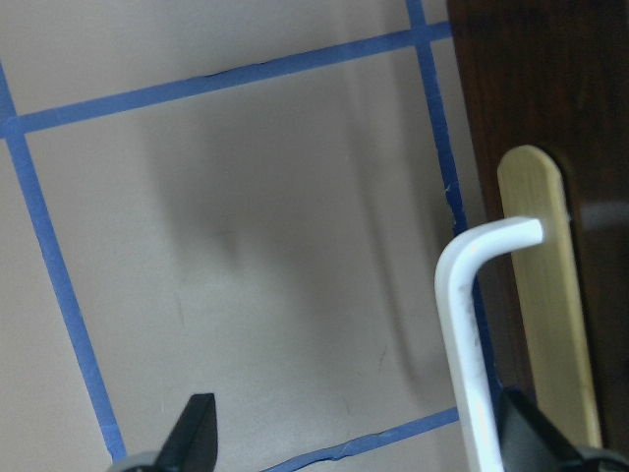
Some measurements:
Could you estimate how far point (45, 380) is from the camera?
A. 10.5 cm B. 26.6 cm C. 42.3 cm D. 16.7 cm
B
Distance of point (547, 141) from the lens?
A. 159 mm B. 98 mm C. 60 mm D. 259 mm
A
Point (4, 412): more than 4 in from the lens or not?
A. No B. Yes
B
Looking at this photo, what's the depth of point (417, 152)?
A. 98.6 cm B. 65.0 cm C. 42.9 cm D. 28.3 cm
D
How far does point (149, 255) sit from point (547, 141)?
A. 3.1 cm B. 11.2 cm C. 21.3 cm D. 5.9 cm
C
